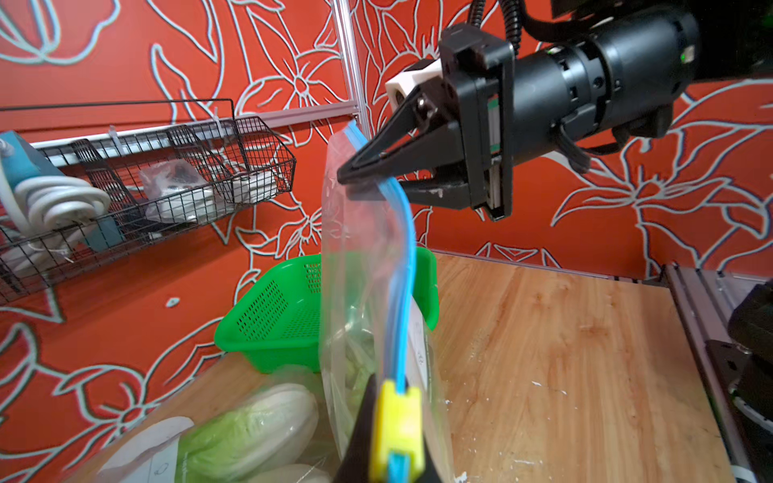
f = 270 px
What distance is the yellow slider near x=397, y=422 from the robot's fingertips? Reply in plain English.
The straight-line distance between the gripper tips and the yellow slider near x=397, y=422 is 0.026 metres.
